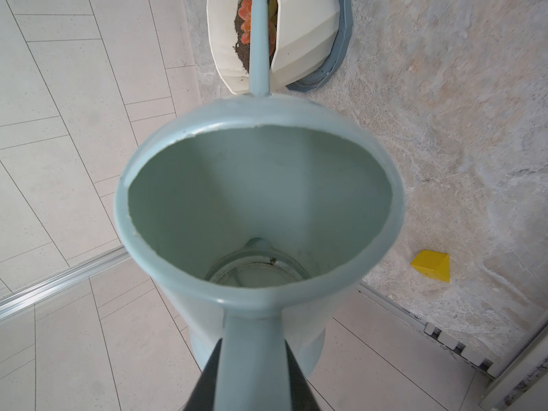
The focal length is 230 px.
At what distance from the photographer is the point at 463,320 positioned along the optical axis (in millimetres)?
324

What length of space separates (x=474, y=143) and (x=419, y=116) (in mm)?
58

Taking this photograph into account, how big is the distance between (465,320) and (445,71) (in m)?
0.291

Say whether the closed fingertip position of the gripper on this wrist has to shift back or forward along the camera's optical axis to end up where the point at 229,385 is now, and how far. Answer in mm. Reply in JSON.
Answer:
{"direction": "back", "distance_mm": 46}

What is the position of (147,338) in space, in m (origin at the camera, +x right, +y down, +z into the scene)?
(-0.254, 0.248, 0.427)

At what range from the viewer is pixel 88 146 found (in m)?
0.525

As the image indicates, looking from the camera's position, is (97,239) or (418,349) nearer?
(418,349)

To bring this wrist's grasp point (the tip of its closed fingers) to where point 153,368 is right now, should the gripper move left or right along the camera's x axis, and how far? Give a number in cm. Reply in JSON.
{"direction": "left", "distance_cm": 20.6}

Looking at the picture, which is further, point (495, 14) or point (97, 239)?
point (97, 239)

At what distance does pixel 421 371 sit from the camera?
36.7 cm

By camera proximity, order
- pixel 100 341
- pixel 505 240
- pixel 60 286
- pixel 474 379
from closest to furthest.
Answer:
pixel 505 240 → pixel 474 379 → pixel 100 341 → pixel 60 286

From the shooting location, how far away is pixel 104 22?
485mm

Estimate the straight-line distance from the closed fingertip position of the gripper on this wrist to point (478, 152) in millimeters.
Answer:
291

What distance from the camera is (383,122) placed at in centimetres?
31.3

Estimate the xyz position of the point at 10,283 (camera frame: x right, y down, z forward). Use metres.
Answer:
(-0.636, 0.176, 0.490)

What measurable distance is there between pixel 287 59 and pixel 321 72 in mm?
105

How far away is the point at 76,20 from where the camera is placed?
0.453 meters

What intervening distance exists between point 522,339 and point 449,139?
230mm

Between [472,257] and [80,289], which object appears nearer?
[472,257]

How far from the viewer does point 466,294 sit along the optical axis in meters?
0.311

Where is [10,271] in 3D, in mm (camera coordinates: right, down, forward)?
(-627, 146, 485)

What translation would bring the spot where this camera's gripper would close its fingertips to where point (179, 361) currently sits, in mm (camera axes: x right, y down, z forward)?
(-162, 210, 298)

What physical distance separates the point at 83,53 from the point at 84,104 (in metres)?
0.096

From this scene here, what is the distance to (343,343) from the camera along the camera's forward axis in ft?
1.331

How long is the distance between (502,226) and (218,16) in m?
0.404

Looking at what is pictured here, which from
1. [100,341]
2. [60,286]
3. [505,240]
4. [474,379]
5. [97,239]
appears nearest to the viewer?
[505,240]

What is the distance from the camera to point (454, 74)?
0.824ft
